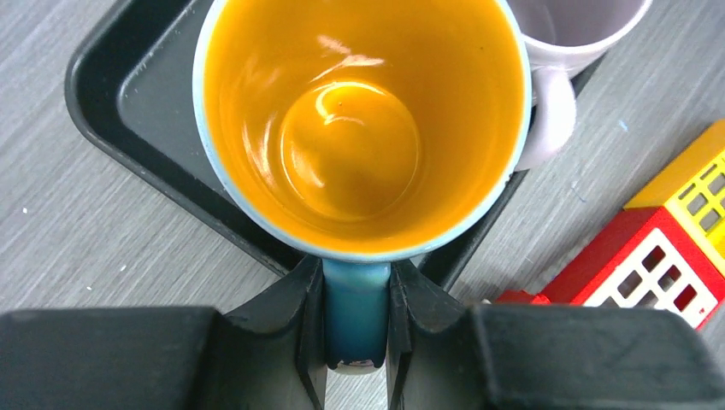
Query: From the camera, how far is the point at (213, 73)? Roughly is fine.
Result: 9 cm.
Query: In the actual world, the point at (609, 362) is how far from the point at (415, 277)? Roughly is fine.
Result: 7 cm.
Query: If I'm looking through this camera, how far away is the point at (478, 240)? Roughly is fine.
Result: 21 cm.
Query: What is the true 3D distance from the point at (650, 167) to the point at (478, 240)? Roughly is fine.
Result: 14 cm.
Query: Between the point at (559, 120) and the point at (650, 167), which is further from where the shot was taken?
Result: The point at (650, 167).
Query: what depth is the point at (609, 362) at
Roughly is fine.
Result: 3 cm.
